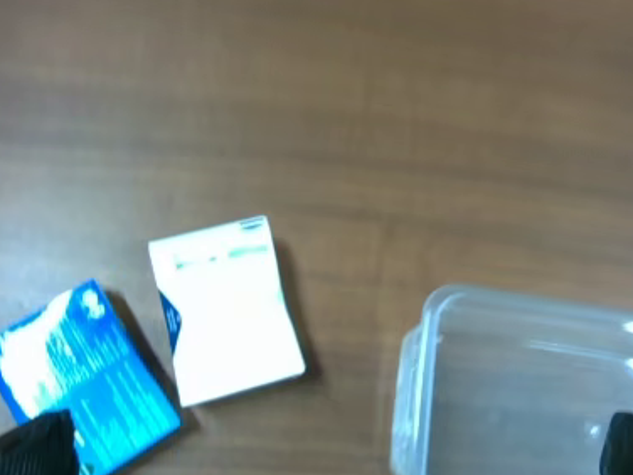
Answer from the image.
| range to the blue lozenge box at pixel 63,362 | 13 inches |
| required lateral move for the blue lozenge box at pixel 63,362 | Left |
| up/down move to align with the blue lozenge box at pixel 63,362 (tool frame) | 6 inches down |
